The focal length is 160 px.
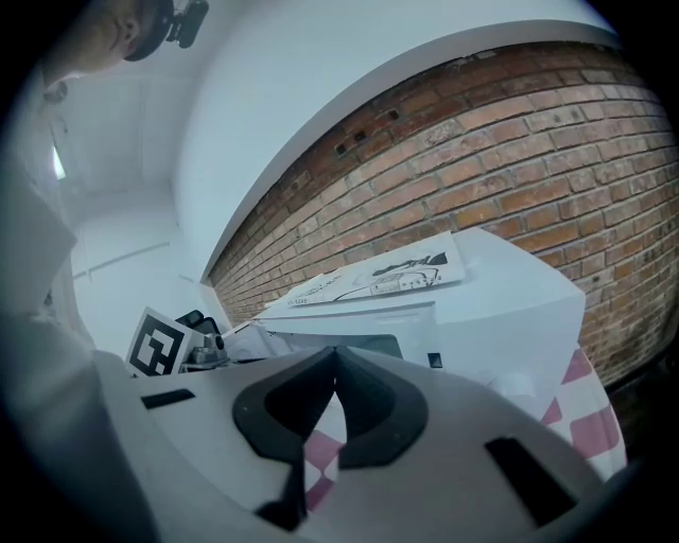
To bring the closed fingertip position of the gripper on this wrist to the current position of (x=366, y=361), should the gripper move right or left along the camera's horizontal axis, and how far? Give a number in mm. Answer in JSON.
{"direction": "right", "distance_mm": 22}

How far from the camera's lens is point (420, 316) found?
0.119 metres

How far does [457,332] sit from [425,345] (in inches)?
2.17

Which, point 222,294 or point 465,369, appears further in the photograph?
point 222,294

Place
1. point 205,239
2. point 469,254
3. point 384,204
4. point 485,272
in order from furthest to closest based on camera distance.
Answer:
point 205,239 → point 384,204 → point 469,254 → point 485,272

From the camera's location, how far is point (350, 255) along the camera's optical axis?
566mm

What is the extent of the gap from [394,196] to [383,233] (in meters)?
0.115

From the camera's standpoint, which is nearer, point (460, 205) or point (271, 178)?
point (460, 205)

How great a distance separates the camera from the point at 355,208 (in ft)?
1.640

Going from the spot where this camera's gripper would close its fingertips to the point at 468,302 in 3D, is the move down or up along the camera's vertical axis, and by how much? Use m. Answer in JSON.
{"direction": "up", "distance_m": 0.030}

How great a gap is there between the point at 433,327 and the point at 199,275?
2254 millimetres

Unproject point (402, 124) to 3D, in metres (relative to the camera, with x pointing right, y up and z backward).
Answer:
(0.176, 0.396, -0.339)

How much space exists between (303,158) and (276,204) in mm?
251

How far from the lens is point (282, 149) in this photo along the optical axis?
1.364ft

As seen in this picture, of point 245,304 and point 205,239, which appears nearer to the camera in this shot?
point 205,239

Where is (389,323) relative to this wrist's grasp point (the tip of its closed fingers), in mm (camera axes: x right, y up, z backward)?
(53, 1, -32)

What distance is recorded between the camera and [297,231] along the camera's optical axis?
669mm

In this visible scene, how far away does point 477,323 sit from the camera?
0.071m

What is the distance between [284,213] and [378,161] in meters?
0.450

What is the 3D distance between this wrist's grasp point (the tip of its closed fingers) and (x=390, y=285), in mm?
72

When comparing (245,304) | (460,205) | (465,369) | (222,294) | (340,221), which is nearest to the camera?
(465,369)

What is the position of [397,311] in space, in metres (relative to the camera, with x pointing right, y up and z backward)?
(0.050, -0.038, -0.130)

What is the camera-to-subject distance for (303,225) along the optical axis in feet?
2.099

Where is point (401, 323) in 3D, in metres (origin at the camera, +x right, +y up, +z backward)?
(0.055, -0.050, -0.131)

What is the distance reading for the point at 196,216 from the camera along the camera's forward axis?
1.065 m

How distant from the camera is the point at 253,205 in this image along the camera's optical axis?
0.694 metres

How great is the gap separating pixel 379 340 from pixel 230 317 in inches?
82.79
